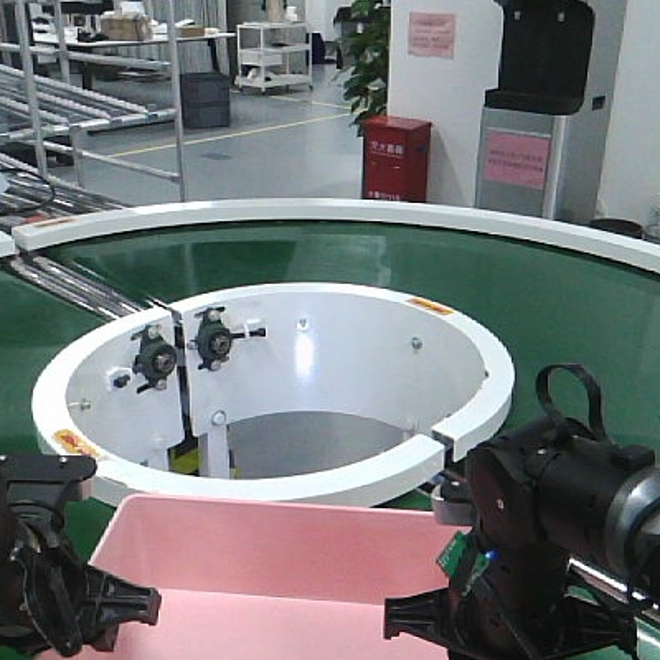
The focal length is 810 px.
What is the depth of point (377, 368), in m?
1.367
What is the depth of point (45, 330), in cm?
132.3
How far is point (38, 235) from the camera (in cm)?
164.8
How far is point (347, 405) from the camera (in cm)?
142.7
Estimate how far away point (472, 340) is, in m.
1.176
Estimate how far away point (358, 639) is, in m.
0.702
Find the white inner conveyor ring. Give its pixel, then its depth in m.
(249, 395), 1.402 m
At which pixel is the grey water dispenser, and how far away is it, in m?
(545, 137), 3.237 m
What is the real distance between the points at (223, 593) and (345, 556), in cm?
12.1
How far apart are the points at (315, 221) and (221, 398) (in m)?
0.606
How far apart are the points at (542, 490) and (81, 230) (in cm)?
148.1
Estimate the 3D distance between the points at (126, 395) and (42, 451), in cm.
25.7
